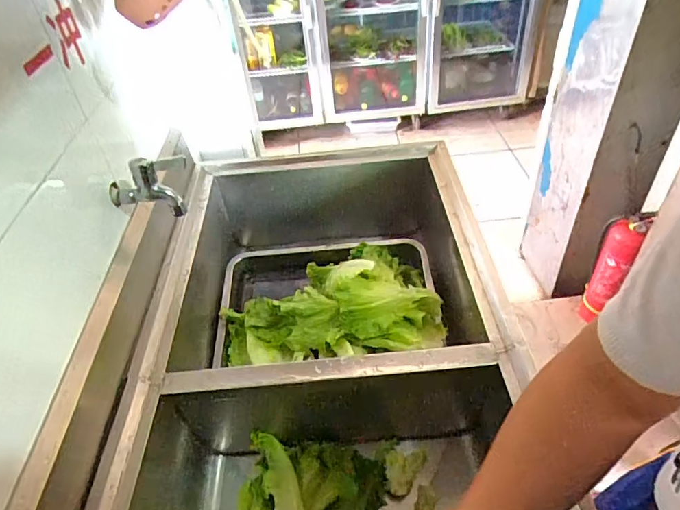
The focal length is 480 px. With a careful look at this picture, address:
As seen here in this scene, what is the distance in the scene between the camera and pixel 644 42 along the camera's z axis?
1.246m

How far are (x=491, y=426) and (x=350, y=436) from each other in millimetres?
214

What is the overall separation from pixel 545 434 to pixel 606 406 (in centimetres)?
5.4

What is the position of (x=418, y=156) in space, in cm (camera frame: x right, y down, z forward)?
(15.7, -19.6, 95.1)

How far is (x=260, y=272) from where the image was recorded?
977 millimetres

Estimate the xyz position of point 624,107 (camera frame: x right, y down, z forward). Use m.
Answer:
(0.829, -0.428, 1.380)

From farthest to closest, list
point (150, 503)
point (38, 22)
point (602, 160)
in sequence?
1. point (602, 160)
2. point (150, 503)
3. point (38, 22)

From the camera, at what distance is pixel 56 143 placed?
59.4cm

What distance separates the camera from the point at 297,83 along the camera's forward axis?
2.561 meters

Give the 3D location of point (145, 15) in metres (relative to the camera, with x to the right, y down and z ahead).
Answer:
(-0.215, -0.266, 0.532)

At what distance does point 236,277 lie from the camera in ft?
3.197

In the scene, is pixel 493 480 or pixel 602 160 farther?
pixel 602 160

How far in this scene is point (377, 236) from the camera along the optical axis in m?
1.094

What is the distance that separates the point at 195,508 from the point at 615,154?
1.500 m

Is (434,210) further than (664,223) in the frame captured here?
No

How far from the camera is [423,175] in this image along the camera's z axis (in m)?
0.982

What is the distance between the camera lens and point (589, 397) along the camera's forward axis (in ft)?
1.287

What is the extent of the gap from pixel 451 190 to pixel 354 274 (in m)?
0.235

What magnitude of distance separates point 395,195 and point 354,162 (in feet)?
0.394

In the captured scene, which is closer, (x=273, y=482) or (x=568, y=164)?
(x=273, y=482)

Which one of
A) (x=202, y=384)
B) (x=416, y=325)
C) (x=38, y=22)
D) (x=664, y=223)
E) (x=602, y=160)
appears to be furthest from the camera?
(x=602, y=160)

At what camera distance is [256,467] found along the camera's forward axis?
2.262ft

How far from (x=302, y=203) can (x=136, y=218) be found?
38.8cm
